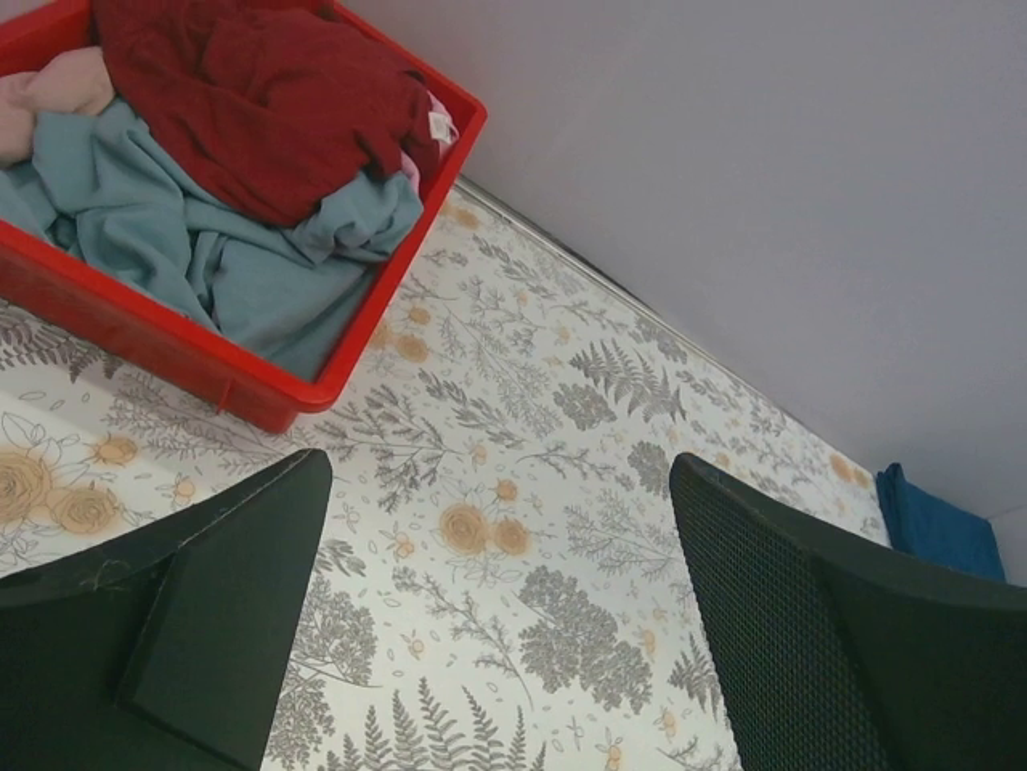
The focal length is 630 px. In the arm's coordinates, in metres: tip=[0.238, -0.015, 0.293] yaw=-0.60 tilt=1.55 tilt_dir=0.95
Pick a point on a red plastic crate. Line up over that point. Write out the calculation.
Red plastic crate: pixel (48, 281)
Going straight down, the gripper lands at: (226, 695)
Gap right in the image: about -0.155 m
Gap up in the image: about 0.176 m
Image right, in the arm's axes = (cos(yaw), sin(yaw)) = (cos(-0.60), sin(-0.60)) = (0.825, -0.565)
Image up, in the arm's axes = (-sin(yaw), cos(yaw)) = (0.565, 0.825)
Move = gap right * image right + gap up * image up = -0.155 * (0.825, -0.565) + 0.176 * (0.565, 0.825) = (-0.028, 0.233) m
Target = tip + move = (0.238, -0.015) + (-0.028, 0.233) = (0.210, 0.218) m
Length of the move = sqrt((-0.028)^2 + 0.233^2) = 0.235 m
Lined up before moving (within 0.02 m)? 0.235 >= 0.02, so no
